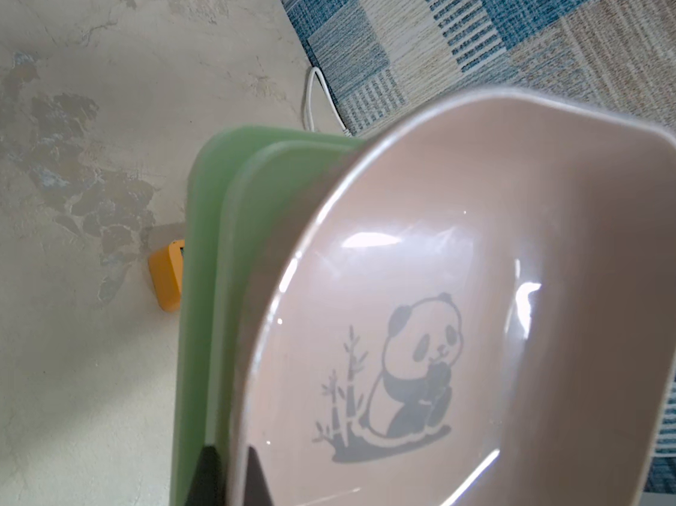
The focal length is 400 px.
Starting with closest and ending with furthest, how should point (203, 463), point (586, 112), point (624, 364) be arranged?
point (203, 463), point (586, 112), point (624, 364)

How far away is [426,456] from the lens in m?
0.152

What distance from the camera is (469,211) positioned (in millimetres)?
133

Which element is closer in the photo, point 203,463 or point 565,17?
point 203,463

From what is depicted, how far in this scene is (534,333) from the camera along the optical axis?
16.2 centimetres

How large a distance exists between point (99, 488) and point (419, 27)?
723 mm

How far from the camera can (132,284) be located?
0.946ft

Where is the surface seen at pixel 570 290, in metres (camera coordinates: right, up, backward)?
(0.073, -0.011, -0.158)

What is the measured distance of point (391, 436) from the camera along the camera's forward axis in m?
0.141

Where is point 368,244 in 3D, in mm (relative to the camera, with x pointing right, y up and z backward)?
(7, 3, -119)

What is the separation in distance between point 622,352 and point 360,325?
0.087m

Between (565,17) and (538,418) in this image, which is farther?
(565,17)

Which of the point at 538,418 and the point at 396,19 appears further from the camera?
the point at 396,19

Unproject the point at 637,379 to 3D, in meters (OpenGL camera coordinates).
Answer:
(0.088, -0.036, -0.155)

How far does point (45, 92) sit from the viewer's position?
27.4cm

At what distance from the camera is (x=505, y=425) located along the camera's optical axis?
167 millimetres

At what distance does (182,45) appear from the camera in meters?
0.434

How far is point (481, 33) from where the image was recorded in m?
0.665

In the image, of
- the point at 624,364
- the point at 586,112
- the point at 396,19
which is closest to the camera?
the point at 586,112

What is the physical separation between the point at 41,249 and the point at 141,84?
198mm

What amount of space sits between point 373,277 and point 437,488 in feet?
0.272

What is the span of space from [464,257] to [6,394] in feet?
0.817

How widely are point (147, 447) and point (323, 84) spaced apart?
2.047 ft
